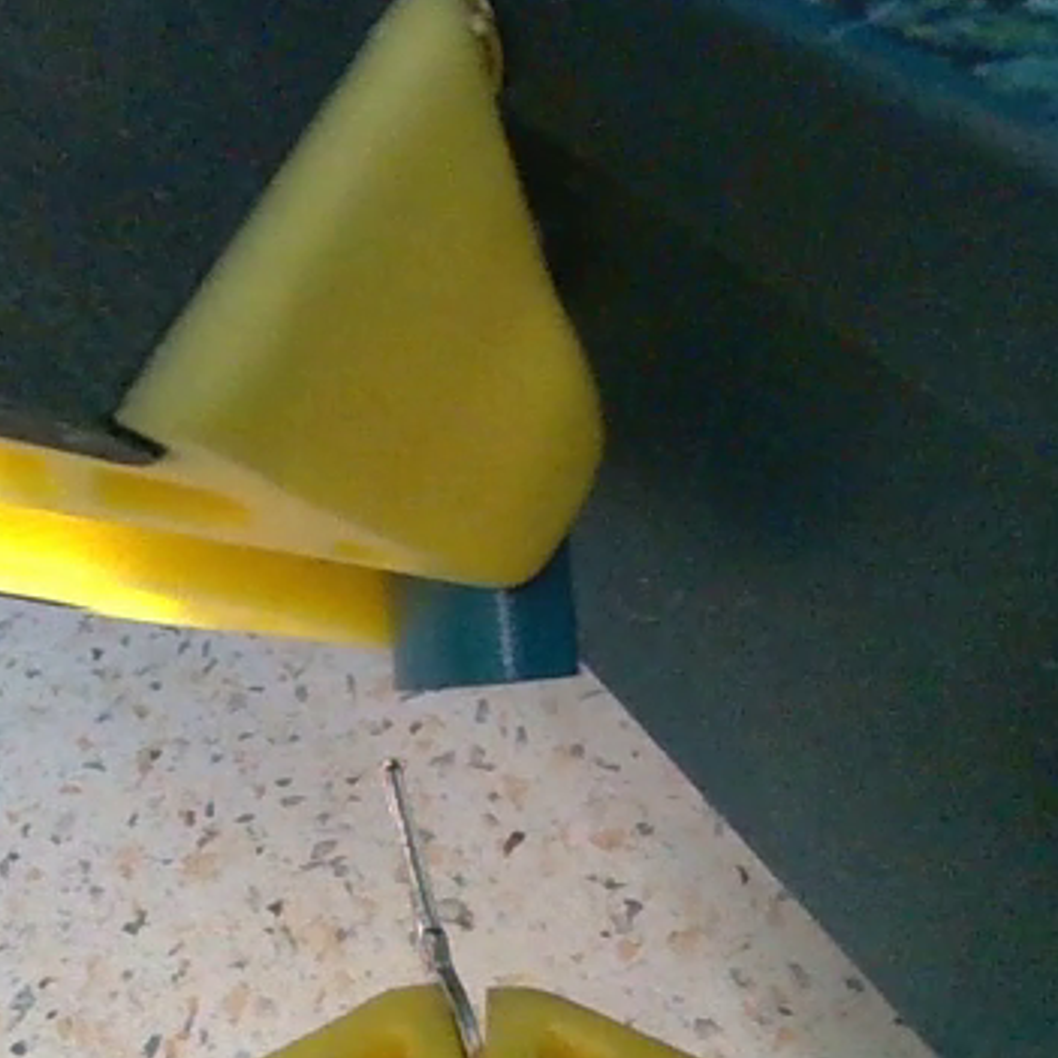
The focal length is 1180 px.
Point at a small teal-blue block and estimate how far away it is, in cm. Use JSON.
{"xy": [486, 634], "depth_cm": 9.6}
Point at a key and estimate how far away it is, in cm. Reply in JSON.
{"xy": [435, 947], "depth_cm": 14.5}
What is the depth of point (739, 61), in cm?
7.2
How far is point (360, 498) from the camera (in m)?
0.075
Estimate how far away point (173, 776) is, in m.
0.172
